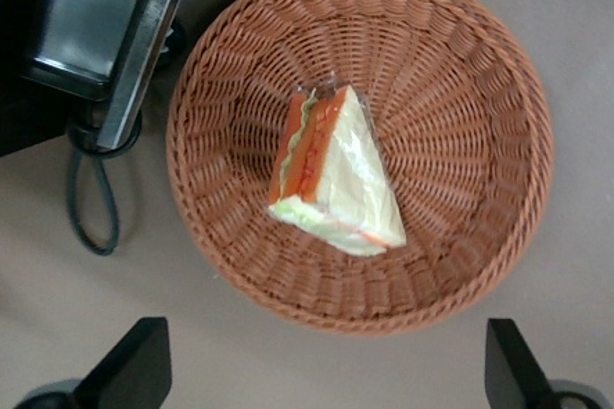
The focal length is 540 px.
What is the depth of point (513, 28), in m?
0.426
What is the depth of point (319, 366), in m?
0.519
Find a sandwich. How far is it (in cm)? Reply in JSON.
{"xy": [330, 187], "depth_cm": 34.2}
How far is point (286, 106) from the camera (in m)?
0.434
